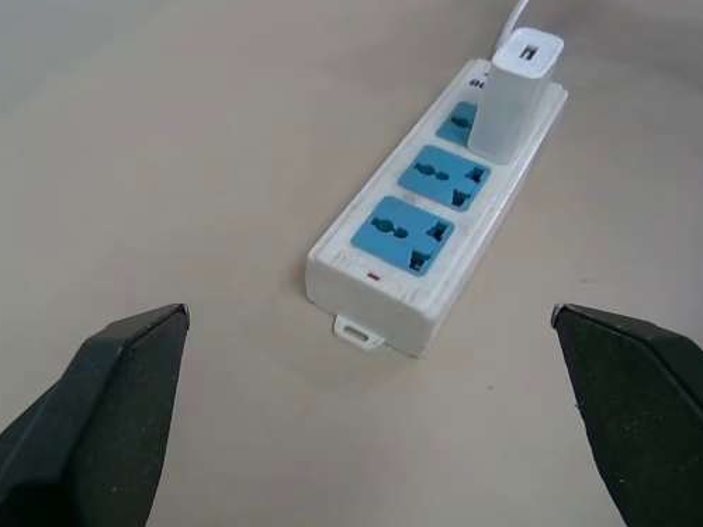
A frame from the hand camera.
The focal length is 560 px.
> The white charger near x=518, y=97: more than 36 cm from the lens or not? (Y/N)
N
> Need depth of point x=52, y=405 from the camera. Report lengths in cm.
From where the picture was taken, point x=52, y=405 is about 6.3 cm away.
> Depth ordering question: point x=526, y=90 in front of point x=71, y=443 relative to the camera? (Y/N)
N
